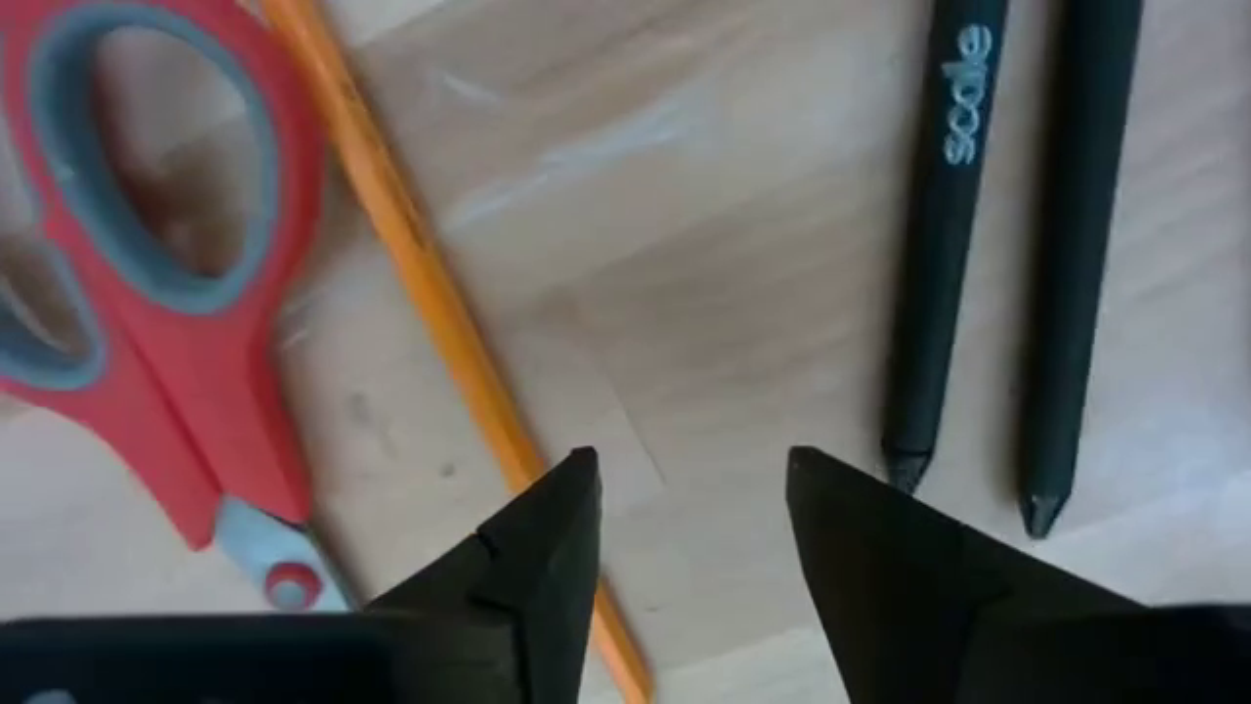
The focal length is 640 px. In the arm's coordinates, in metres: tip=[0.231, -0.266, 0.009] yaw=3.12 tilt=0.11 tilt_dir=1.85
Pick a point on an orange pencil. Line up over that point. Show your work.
Orange pencil: at (446, 315)
Going straight down, the gripper lands at: (683, 438)
Offset right in the picture ≈ -0.040 m
Offset up in the picture ≈ 0.026 m
Picture right, in the arm's axes = (cos(yaw), sin(yaw)) = (cos(3.12), sin(3.12)) = (-1.000, 0.022)
Picture up, in the arm's axes = (-sin(yaw), cos(yaw)) = (-0.022, -1.000)
Move = offset right × picture right + offset up × picture up = -0.040 × (-1.000, 0.022) + 0.026 × (-0.022, -1.000) = (0.039, -0.027) m
Target = tip + move = (0.231, -0.266) + (0.039, -0.027) = (0.270, -0.293) m
Length of the move = √(0.039² + (-0.027)²) = 0.047 m
Lined up to begin with (within 0.02 m)? 0.047 ≥ 0.02, so no
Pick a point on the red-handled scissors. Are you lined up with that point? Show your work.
Red-handled scissors: at (147, 294)
Going straight down, the gripper lands at: (683, 438)
Offset right in the picture ≈ -0.080 m
Offset up in the picture ≈ 0.034 m
Picture right, in the arm's axes = (cos(yaw), sin(yaw)) = (cos(3.12), sin(3.12)) = (-1.000, 0.022)
Picture up, in the arm's axes = (-sin(yaw), cos(yaw)) = (-0.022, -1.000)
Move = offset right × picture right + offset up × picture up = -0.080 × (-1.000, 0.022) + 0.034 × (-0.022, -1.000) = (0.079, -0.036) m
Target = tip + move = (0.231, -0.266) + (0.079, -0.036) = (0.310, -0.302) m
Length of the move = √(0.079² + (-0.036)²) = 0.087 m
Lined up (within 0.02 m)? 0.087 ≥ 0.02, so no
